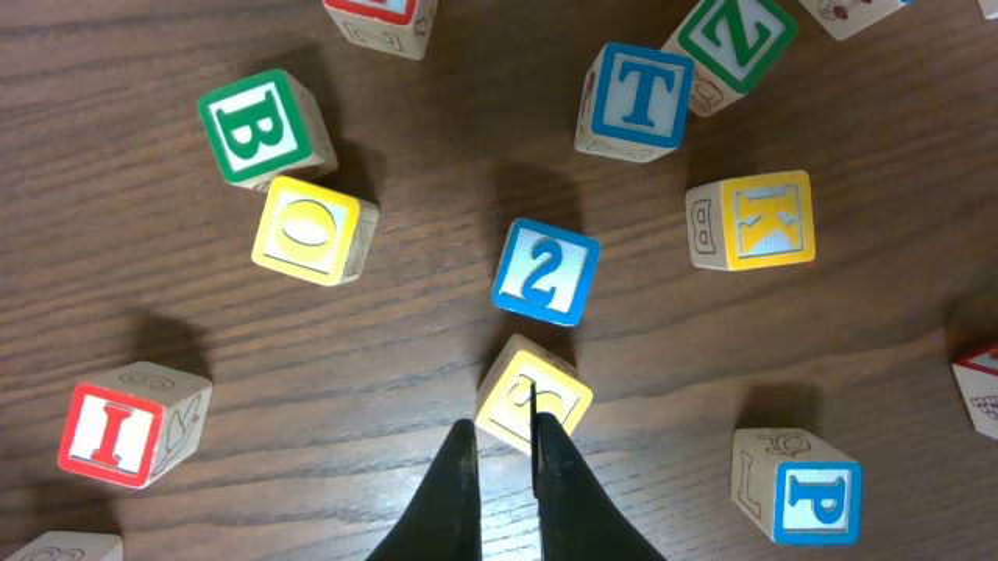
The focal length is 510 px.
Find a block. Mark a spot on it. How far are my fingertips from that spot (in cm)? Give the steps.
Where the fingertips would meet: at (493, 463), depth ≈ 9.5 cm
Block: at (141, 404), depth ≈ 16.5 cm
Ahead = object depth − fingertip depth = 16.5 − 9.5 = 7.0 cm
Right of the fingertips ≈ -11.6 cm
Down from the fingertips ≈ 0.7 cm
Distance = √(ahead² + right² + down²) = √(7.0² + (-11.6)² + 0.7²) = 13.6 cm
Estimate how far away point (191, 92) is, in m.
0.189
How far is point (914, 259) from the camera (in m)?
0.199
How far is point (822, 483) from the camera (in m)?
0.172
